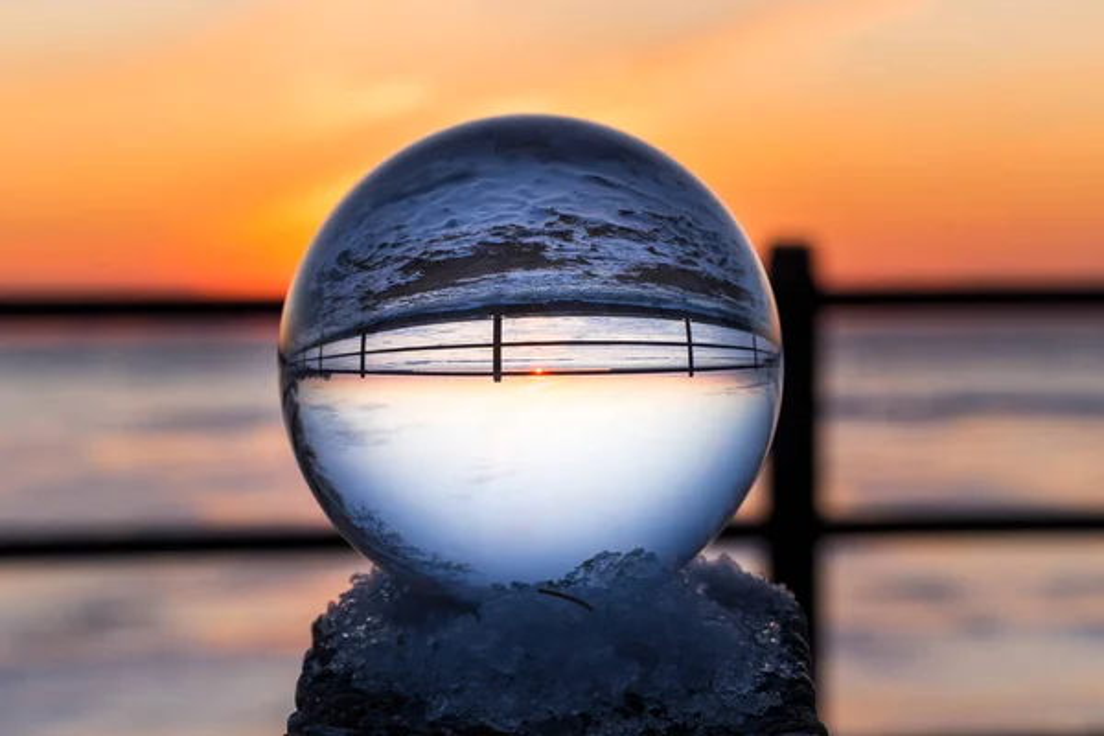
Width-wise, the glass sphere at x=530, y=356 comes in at 8.0 cm.
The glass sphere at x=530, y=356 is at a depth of 31.5 cm.
